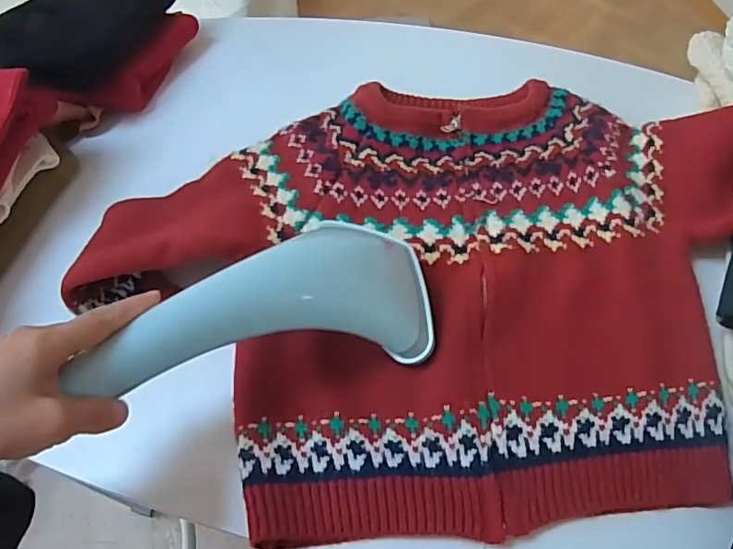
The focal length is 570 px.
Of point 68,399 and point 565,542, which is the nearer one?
point 68,399

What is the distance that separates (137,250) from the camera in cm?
42.4

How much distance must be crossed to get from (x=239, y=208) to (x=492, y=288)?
0.22m

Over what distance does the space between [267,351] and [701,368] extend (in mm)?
327

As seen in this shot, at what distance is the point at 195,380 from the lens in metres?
0.41

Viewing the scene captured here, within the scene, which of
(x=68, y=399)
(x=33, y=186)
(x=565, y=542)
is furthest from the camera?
(x=33, y=186)

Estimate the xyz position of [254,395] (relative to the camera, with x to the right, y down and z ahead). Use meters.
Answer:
(-0.081, 0.085, 0.396)

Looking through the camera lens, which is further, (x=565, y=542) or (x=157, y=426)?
(x=157, y=426)

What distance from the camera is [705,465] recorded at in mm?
332

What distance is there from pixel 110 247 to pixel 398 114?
0.28 metres

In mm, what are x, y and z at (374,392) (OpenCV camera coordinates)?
(5, 82, 389)

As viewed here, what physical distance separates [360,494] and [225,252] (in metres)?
0.21

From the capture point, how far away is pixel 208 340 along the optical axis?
33.7 cm

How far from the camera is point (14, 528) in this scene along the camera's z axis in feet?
0.84

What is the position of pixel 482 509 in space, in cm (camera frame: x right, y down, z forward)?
(7.3, 15.0, 33.6)

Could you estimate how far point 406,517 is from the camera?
342 millimetres

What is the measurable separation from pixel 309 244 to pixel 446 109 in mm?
242

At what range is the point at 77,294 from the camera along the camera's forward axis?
42.9 cm

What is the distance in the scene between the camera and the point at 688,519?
12.49 inches

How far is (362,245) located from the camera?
0.40 m

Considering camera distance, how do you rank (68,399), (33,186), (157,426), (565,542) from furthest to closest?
(33,186) > (157,426) > (565,542) > (68,399)

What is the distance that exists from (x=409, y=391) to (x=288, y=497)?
0.362 ft
